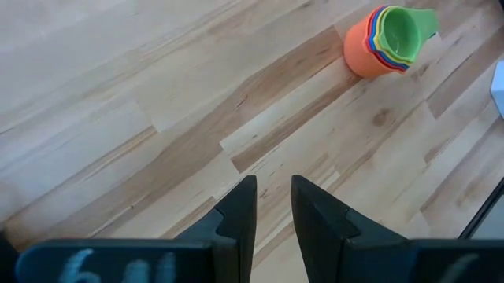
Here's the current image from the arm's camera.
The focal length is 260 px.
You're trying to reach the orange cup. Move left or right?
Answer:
right
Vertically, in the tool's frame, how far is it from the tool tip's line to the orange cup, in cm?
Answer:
4.2 up
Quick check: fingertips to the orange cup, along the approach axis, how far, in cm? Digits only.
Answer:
25.0
